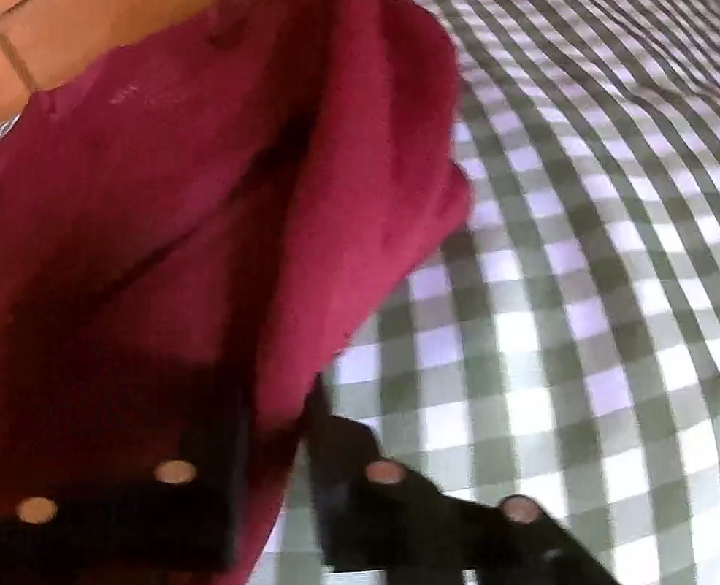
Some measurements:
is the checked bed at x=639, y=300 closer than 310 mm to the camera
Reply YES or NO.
YES
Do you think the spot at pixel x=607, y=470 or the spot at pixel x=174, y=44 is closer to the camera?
the spot at pixel x=607, y=470
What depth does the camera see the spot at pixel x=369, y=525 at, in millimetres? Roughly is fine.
73 mm
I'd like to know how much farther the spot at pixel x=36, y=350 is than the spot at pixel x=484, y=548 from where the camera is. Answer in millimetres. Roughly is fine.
80 mm
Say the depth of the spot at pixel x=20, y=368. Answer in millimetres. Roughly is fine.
145 mm
